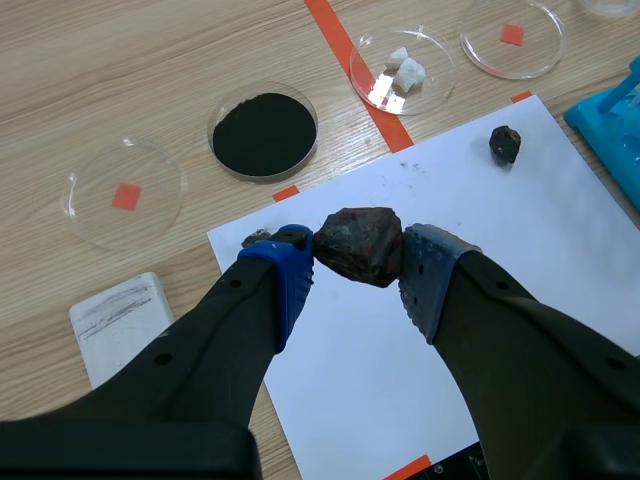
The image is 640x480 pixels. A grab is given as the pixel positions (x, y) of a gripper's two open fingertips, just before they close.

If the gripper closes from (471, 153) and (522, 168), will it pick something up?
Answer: No

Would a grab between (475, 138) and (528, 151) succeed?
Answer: Yes

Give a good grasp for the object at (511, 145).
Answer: [[465, 154], [541, 143]]

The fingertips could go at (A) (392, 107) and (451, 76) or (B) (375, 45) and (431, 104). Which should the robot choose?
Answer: B

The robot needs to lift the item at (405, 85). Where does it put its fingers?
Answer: [[383, 88], [424, 60]]

